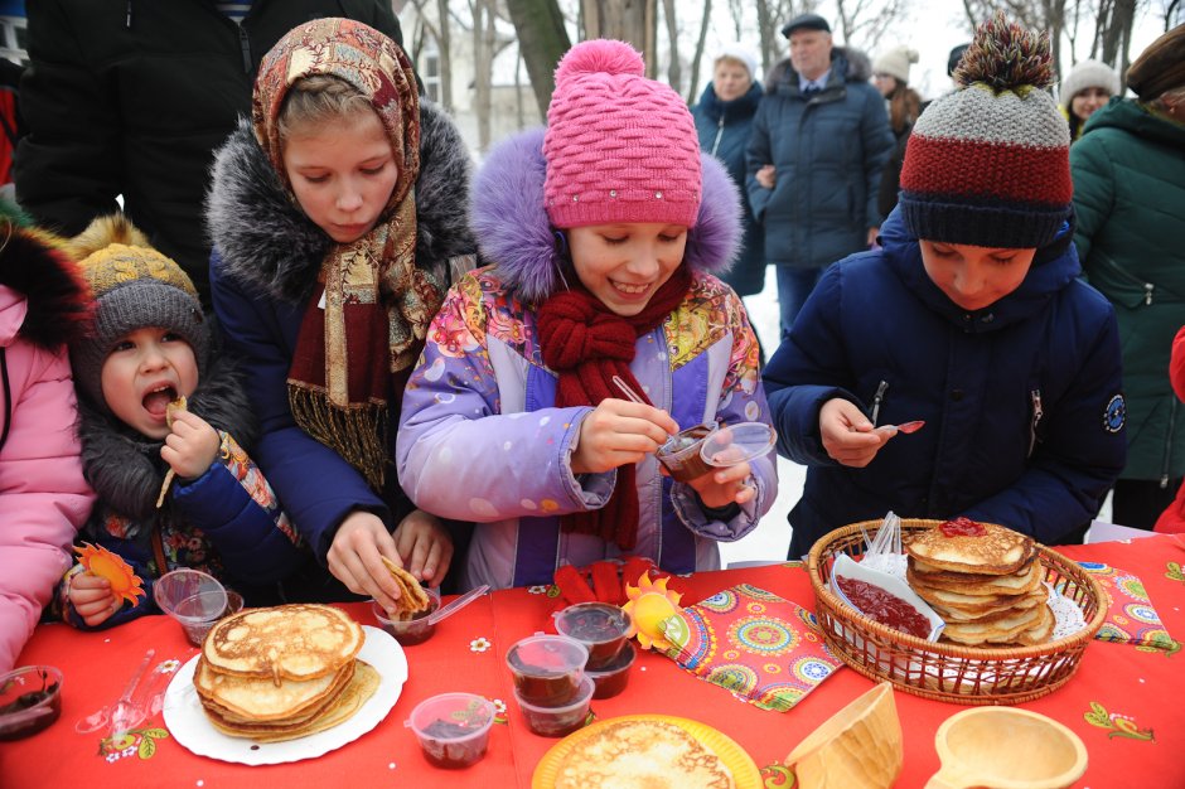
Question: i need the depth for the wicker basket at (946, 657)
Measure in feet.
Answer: It's roughly 3.6 ft from the lens.

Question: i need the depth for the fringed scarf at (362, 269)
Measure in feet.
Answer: It's roughly 4.5 ft from the lens.

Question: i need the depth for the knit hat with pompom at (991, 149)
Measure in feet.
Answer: It's roughly 4.3 ft from the lens.

